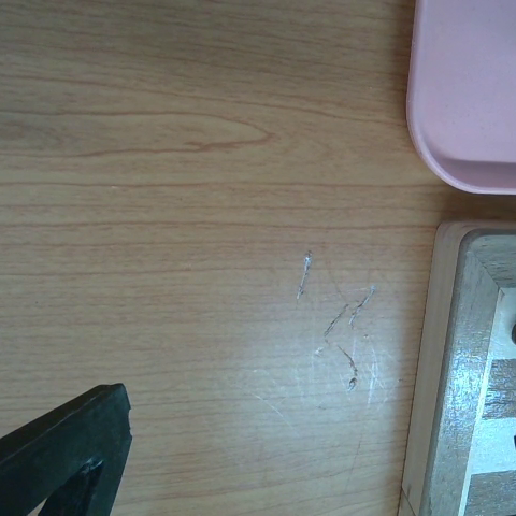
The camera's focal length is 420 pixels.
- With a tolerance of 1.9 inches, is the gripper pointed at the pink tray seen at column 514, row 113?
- no
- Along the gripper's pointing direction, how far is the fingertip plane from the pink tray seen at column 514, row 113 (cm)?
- 11.2 centimeters
